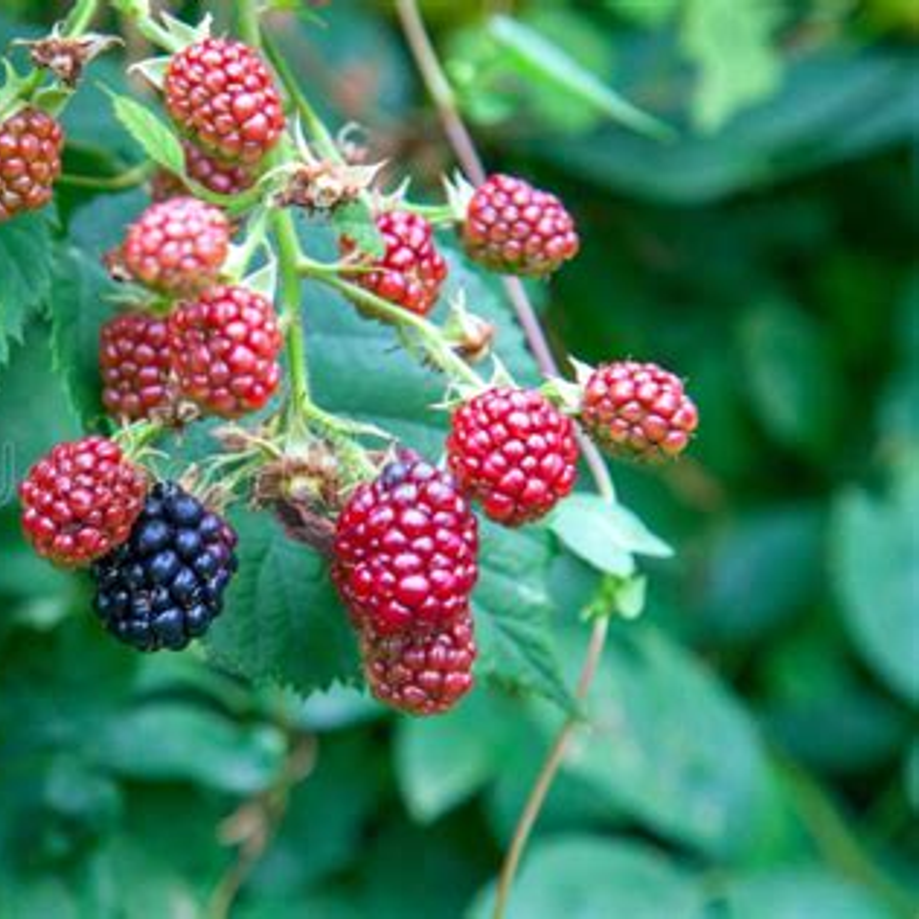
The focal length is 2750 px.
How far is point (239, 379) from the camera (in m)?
0.32
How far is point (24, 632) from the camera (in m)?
0.49
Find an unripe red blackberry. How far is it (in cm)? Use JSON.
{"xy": [405, 551], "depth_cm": 32.7}
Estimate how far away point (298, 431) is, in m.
0.34
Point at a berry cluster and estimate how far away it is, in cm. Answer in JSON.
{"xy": [237, 376], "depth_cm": 32.3}
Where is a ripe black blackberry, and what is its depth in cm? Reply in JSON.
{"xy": [167, 574], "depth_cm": 33.5}
